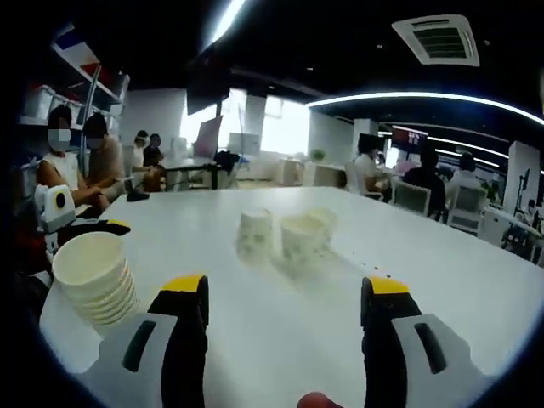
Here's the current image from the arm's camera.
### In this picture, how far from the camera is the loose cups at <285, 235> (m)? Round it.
Approximately 0.27m.

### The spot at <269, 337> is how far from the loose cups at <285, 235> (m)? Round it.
0.15m

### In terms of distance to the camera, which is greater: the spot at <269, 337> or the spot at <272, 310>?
Probably the spot at <272, 310>.

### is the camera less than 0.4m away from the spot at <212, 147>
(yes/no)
No

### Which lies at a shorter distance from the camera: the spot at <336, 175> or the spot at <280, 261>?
I'd say the spot at <280, 261>.

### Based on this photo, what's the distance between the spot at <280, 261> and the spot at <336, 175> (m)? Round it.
roughly 4.02m

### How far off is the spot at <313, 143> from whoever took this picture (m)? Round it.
Estimated at 5.87m.

